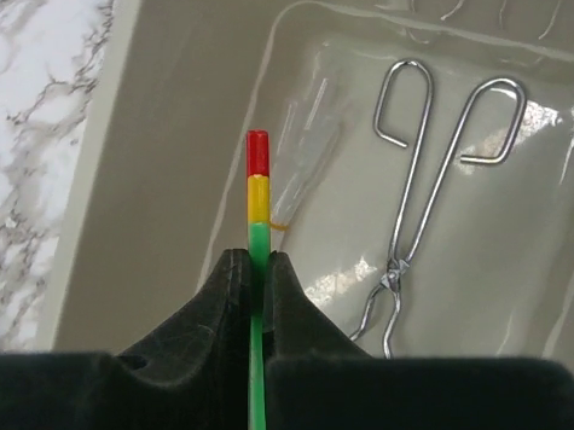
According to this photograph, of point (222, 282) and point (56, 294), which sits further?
point (56, 294)

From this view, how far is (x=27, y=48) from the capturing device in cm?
39.9

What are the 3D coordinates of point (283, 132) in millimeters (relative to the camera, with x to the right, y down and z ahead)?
(-2, -50, 319)

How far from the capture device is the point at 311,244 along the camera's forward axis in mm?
318

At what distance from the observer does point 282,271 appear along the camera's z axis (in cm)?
12.4

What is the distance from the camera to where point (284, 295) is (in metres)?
0.107

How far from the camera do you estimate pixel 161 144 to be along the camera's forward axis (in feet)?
0.761

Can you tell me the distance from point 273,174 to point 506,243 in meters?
0.138

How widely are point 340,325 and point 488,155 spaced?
0.128m

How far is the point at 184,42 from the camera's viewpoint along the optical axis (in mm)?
220

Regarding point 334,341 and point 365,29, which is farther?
point 365,29

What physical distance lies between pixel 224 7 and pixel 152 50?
47 mm

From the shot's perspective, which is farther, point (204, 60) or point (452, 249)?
point (452, 249)

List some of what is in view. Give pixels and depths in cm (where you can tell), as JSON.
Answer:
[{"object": "green stick", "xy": [256, 190]}, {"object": "beige tub", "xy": [127, 86], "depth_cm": 20.1}]

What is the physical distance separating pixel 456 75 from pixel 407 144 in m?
0.045

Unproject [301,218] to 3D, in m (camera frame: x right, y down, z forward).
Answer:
(0.009, 0.002, 0.319)

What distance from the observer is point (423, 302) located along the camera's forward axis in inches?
11.70

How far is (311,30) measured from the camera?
0.982 ft
